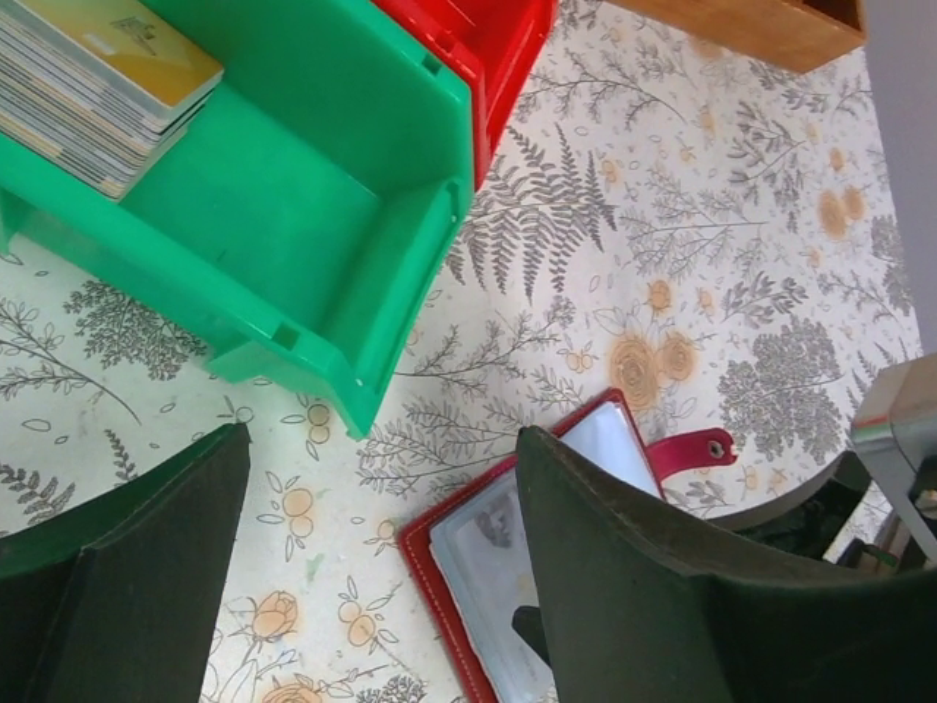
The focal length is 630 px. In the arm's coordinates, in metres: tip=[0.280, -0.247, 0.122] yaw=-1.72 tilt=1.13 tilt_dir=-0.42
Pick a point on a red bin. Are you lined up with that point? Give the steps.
Red bin: pixel (486, 35)
Going straight down, the gripper lands at: (244, 451)
Error right in the picture ≈ 0.091 m
Error up in the picture ≈ 0.191 m
Picture right, in the arm's axes = (cos(yaw), sin(yaw)) = (cos(-1.72), sin(-1.72)) = (-0.149, -0.989)
Picture up, in the arm's axes = (-sin(yaw), cos(yaw)) = (0.989, -0.149)
Move = error right × picture right + error up × picture up = 0.091 × (-0.149, -0.989) + 0.191 × (0.989, -0.149) = (0.175, -0.118) m
Target = tip + move = (0.280, -0.247) + (0.175, -0.118) = (0.455, -0.365) m
Length of the move = √(0.175² + (-0.118)²) = 0.211 m
Lined up (within 0.02 m)? 0.211 ≥ 0.02, so no
